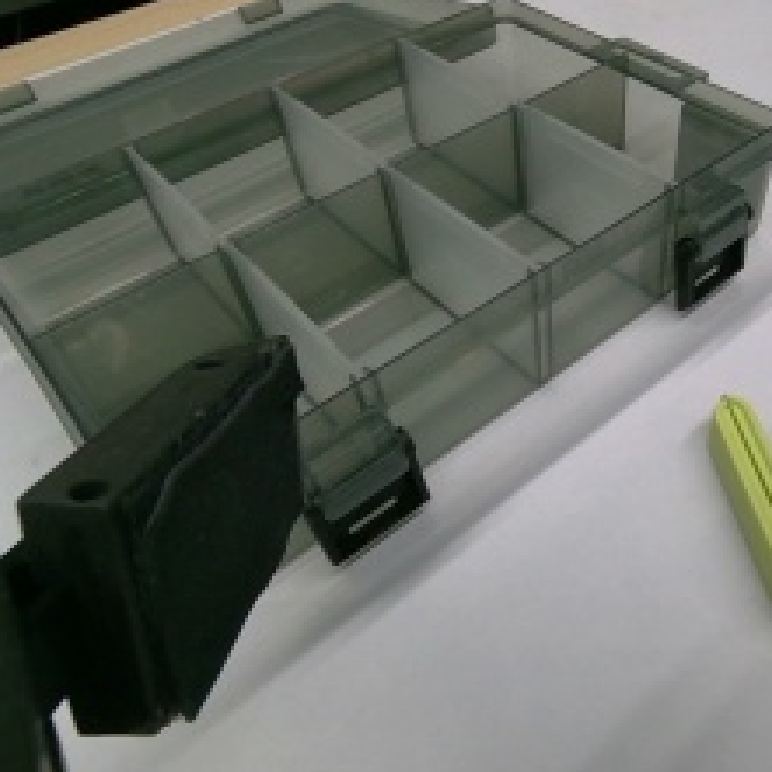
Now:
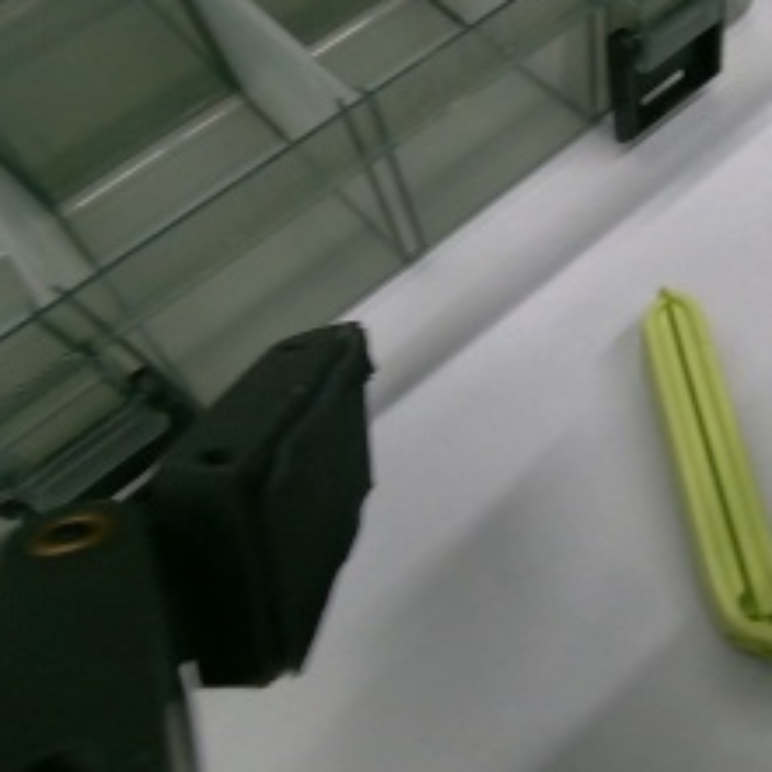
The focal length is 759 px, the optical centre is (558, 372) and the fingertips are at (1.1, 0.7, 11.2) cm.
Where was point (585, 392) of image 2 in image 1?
[668, 468]
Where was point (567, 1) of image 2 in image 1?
[655, 219]
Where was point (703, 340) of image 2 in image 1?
[756, 427]
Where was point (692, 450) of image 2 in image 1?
[756, 492]
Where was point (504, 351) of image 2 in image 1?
[609, 442]
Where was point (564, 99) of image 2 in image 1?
[637, 284]
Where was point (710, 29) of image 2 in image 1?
[738, 240]
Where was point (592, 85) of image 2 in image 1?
[661, 273]
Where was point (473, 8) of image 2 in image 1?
[569, 227]
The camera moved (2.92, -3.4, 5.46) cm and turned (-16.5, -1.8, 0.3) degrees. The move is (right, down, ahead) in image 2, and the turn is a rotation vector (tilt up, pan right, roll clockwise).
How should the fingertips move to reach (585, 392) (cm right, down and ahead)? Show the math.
Same point in image 1: (668, 468)
Lens distortion: small
Corrected for the turn = (668, 468) rotated by (16.5, 1.8, -0.3) degrees = (693, 247)
Disparity in y = 247 - 392 = -145 px
Pixels from centre = 247 - 372 = -125 px
Depth = (focal length * move down - pixels from centre * move ahead) / disparity = (759 * (-3.4) - (-125) * 5.46) / (-145) = (-2580.6 - (-682.5)) / (-145) = -1898.1 / (-145) = 13.1 cm
Right of the camera = (x - centre x) * depth / focal length = (585 - 558) * 13.1 / 759 = 0.5 cm
Down from the camera = (y - centre y) * depth / focal length = (392 - 372) * 13.1 / 759 = 0.3 cm
Offset = (right, down, depth) - fingertips = (0.5, 0.3, 13.1) - (1.1, 0.7, 11.2) = (-0.6, -0.4, 1.9) cm
If I closed now, would that point be between the fingertips? no
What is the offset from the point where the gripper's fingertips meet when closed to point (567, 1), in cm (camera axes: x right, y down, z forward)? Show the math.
Same point in image 1: (655, 219)
Lens distortion: small
Corrected for the turn = (655, 219) rotated by (16.5, 1.8, -0.3) degrees = (690, -32)
Disparity in x = 690 - 567 = 123 px
Pixels from centre = 690 - 558 = 132 px
Depth = (focal length * move right - pixels from centre * move ahead) / disparity = (759 * 2.92 - 132 * 5.46) / 123 = (2216.28 - 720.72) / 123 = 1495.56 / 123 = 12.2 cm
Right of the camera = (x - centre x) * depth / focal length = (567 - 558) * 12.2 / 759 = 0.1 cm
Down from the camera = (y - centre y) * depth / focal length = (1 - 372) * 12.2 / 759 = -6.0 cm
Offset = (right, down, depth) - fingertips = (0.1, -6.0, 12.2) - (1.1, 0.7, 11.2) = (-1.0, -6.7, 1.0) cm
If I closed now, would that point be between the fingertips? no
